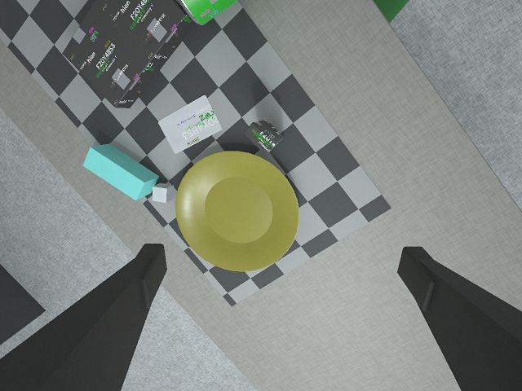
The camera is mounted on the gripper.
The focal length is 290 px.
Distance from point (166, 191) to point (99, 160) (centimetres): 10.5
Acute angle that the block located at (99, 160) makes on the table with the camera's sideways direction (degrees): 32
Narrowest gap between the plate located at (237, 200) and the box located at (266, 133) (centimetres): 2.2
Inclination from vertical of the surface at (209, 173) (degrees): 66
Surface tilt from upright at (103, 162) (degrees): 89
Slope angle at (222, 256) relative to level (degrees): 24
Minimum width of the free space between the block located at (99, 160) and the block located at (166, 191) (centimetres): 0.6
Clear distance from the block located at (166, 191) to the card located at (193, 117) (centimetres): 5.1
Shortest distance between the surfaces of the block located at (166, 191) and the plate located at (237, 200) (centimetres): 1.4
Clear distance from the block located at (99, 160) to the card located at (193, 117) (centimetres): 4.8
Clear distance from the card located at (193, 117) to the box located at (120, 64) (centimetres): 4.5
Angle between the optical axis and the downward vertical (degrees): 19
